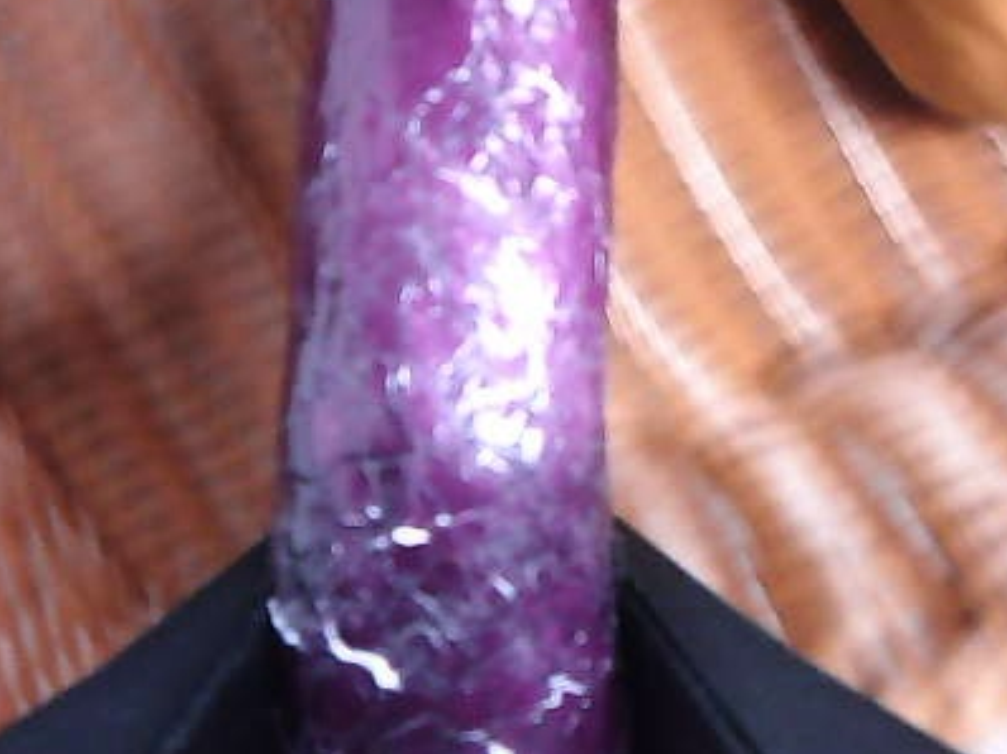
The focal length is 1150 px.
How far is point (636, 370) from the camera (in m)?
0.189
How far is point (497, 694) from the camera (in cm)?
8.7
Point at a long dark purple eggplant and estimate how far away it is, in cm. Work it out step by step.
Location: (471, 350)
Endpoints: (300, 325), (606, 323)
Size in the image = √((606 − 300)² + (325 − 323)²) = 306 px
Actual size ≈ 2.5 cm
Depth = focal length × actual size / size in the image = 1150 × 2.5 / 306 = 9.4 cm
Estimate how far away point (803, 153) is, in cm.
18.1
